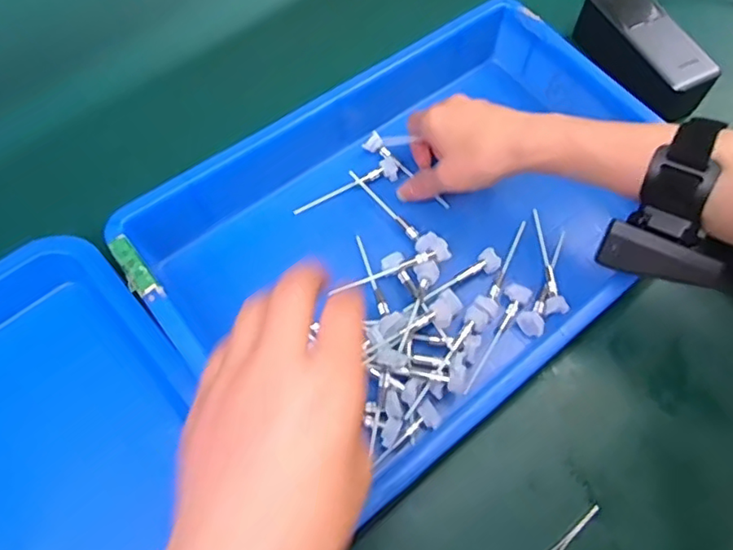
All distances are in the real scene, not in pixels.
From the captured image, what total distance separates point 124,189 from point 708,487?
2.024ft

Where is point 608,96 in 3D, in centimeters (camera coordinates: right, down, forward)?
(18.7, -13.8, 43.0)

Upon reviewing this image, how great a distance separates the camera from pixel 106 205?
66.1 centimetres

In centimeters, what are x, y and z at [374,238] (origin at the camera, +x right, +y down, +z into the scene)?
(0.6, -2.8, 43.6)

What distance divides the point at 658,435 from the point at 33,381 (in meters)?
0.494

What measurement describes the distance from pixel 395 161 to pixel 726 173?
0.773ft

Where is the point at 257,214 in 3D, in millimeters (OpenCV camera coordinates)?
(-79, -45, 439)

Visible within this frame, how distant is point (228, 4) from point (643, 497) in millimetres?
650

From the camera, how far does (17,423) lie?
0.504 meters

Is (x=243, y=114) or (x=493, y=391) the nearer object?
(x=493, y=391)

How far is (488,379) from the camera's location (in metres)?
0.396

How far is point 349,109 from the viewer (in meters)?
0.454

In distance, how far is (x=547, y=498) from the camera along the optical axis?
371mm

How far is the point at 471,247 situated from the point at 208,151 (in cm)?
40.3

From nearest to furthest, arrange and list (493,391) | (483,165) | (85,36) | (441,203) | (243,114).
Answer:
1. (493,391)
2. (483,165)
3. (441,203)
4. (85,36)
5. (243,114)

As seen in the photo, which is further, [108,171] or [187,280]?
[108,171]

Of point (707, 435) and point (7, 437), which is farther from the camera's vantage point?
point (7, 437)

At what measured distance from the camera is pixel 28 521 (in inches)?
18.45

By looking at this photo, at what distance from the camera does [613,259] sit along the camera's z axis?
0.354 m

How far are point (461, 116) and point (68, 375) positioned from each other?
0.410m

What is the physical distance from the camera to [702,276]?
0.331 metres

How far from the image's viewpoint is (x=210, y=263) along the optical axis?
0.420 meters

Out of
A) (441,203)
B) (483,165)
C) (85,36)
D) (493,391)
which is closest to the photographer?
(493,391)
